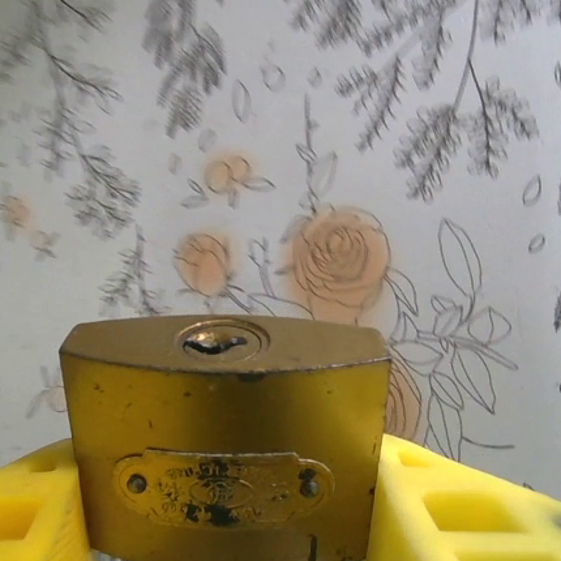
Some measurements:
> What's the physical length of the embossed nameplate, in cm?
Roughly 3.2 cm.
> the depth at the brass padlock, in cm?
Roughly 7.0 cm.
